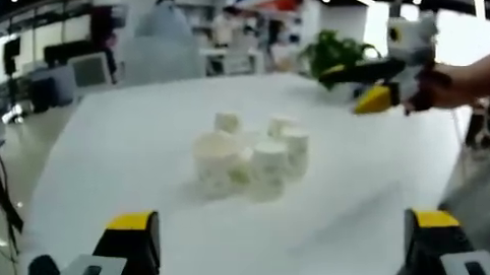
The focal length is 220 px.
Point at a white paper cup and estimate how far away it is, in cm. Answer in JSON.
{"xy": [228, 122], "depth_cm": 44.1}
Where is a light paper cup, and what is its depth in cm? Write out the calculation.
Pixel: (266, 164)
Edges: (250, 170), (285, 170)
Size in pixels = 285 − 250 = 35 px
Actual size ≈ 5.3 cm
Distance from the camera = focal length × actual size / size in pixels = 220 × 5.3 / 35 = 33.3 cm
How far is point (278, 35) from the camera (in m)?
2.032
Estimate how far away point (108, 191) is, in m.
0.277
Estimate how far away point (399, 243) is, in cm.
24.2
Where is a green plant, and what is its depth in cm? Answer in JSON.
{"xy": [329, 53], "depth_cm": 79.3}
